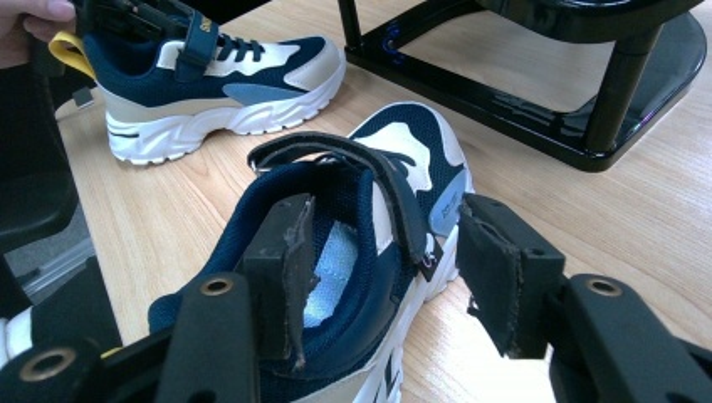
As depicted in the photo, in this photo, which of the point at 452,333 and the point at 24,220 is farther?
the point at 24,220

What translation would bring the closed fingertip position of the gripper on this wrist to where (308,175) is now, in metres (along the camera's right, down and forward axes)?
(-0.028, -0.017, 0.036)

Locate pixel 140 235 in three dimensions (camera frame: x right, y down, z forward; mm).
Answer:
(-162, 27, 274)

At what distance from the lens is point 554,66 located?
307mm

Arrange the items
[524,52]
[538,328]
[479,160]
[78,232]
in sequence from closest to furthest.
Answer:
[538,328] < [479,160] < [524,52] < [78,232]

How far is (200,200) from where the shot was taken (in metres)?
0.286

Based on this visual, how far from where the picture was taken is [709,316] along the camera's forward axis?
0.542 ft

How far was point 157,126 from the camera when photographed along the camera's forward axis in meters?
0.306

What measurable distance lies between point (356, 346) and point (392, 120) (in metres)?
0.143

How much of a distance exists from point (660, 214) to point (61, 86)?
0.606 meters

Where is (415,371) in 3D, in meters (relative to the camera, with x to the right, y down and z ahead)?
(0.029, 0.082, 0.175)

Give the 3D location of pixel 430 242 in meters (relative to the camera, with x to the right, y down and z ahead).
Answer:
(0.032, 0.018, 0.157)

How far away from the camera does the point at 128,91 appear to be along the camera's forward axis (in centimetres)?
28.3

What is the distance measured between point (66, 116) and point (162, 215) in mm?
271

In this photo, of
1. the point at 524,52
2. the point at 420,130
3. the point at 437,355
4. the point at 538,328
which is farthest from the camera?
the point at 524,52

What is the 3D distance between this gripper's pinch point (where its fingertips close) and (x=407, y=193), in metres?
0.032

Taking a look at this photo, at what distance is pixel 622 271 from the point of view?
186 millimetres

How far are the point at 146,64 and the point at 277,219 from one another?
280 millimetres

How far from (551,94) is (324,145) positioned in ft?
0.738

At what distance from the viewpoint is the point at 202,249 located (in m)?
0.253

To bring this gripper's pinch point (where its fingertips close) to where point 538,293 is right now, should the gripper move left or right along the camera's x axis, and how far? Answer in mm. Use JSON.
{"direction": "right", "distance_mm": 27}

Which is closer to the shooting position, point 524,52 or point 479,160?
point 479,160

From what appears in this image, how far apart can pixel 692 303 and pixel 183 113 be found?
0.352 m

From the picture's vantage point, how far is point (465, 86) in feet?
0.967

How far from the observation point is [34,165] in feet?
1.314

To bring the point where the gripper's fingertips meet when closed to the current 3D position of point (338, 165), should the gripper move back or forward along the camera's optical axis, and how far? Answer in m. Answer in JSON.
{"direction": "forward", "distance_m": 0.035}
